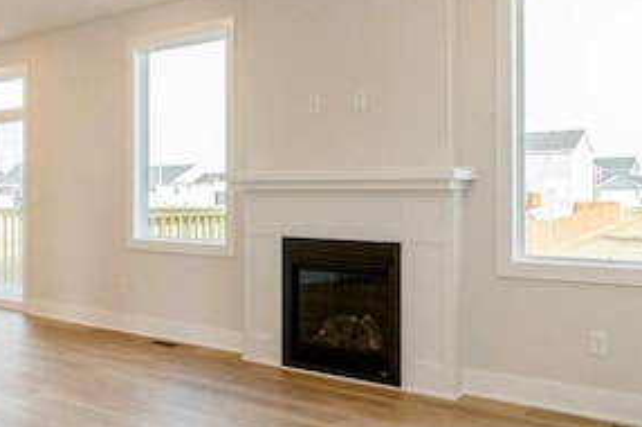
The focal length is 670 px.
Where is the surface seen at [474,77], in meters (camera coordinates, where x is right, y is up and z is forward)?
(0.88, 0.80, 4.01)

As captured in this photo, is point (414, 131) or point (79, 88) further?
point (79, 88)

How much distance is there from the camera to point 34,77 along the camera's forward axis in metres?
6.29

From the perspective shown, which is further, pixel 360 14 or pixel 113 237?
pixel 113 237

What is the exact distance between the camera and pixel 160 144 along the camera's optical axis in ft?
18.2

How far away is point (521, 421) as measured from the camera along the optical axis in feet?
11.8

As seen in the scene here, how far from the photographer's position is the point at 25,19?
226 inches

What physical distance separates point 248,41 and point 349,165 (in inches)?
49.1

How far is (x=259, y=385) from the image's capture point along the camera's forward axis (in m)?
4.12

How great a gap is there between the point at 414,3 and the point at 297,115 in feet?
3.44

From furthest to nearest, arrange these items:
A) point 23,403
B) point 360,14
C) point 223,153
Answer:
point 223,153 → point 360,14 → point 23,403

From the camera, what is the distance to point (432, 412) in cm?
372

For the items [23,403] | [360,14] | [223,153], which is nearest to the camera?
[23,403]

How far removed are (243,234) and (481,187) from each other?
178 cm

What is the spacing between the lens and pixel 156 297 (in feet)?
17.8

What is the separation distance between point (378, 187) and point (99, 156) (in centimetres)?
286

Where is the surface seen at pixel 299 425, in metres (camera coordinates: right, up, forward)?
(-0.12, -1.07, 3.42)

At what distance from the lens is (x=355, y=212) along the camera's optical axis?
429 centimetres

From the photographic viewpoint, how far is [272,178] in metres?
4.55

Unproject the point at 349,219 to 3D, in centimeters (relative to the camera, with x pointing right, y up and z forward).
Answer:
(16, -3, 432)

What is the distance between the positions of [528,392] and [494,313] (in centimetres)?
46

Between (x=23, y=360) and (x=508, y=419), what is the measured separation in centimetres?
316
